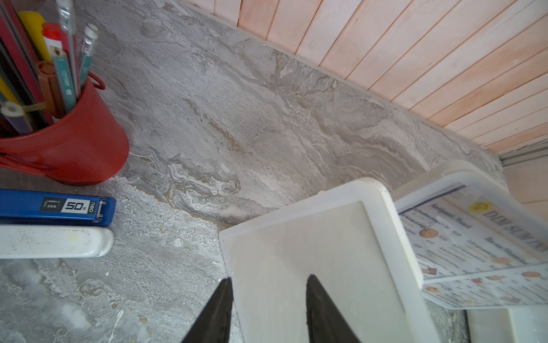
Shift the hand to face the red pencil cup at (77, 151): how much over and up or down? Round it. Use a full sentence.
For a straight-on approach to the red pencil cup at (77, 151), shift the end effector 17 centimetres left and 3 centimetres up.

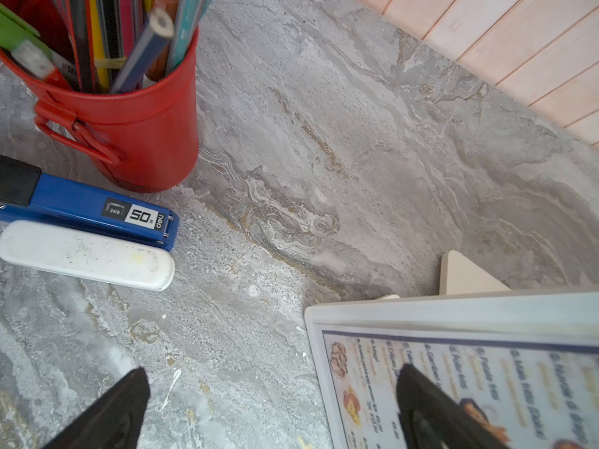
Shift the hand to face the blue stapler at (8, 191): how much over and up or down? Round it. Use a full sentence.
For a straight-on approach to the blue stapler at (8, 191), shift the end effector 16 centimetres left and 4 centimetres up.

